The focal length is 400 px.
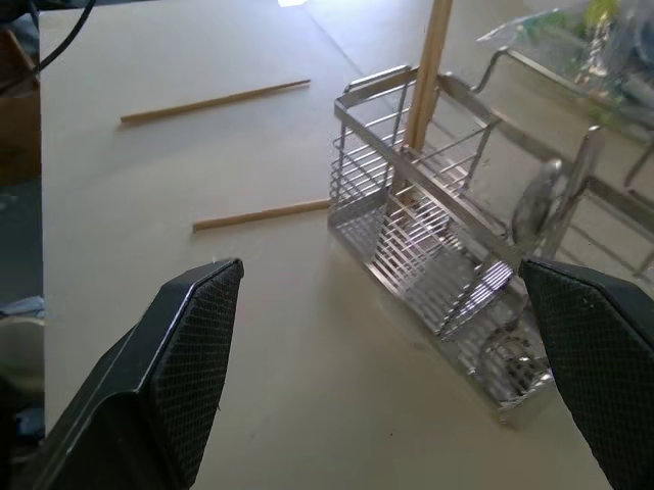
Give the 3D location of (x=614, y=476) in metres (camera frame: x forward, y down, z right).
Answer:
(0.067, 0.039, 0.049)

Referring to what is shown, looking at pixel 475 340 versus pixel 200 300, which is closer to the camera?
pixel 200 300

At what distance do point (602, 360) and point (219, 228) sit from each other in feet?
1.125

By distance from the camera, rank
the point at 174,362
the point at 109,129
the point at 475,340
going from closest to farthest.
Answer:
the point at 174,362 → the point at 475,340 → the point at 109,129

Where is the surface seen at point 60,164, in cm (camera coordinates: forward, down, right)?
(42.3, -8.6, -27.7)

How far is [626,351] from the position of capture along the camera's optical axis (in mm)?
65

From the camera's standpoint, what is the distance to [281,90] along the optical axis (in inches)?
20.59

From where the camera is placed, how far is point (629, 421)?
0.211 feet

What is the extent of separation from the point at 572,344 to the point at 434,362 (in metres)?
0.238

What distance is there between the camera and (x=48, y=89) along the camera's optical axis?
19.70 inches

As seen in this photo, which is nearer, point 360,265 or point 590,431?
point 590,431

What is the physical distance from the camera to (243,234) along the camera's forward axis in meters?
0.376

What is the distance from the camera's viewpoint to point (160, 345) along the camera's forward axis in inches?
2.46

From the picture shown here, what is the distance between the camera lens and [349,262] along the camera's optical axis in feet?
1.179

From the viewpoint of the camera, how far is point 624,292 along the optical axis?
2.86 inches

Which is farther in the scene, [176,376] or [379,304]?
[379,304]

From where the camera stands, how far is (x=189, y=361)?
0.068 metres

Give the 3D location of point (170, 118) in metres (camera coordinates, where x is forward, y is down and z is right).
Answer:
(0.478, -0.151, -0.181)

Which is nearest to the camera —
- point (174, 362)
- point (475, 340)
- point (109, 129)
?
point (174, 362)

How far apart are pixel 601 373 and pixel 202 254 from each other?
12.92 inches

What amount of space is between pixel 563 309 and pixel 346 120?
0.208 m

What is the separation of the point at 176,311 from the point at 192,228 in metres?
0.321

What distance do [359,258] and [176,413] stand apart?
294mm
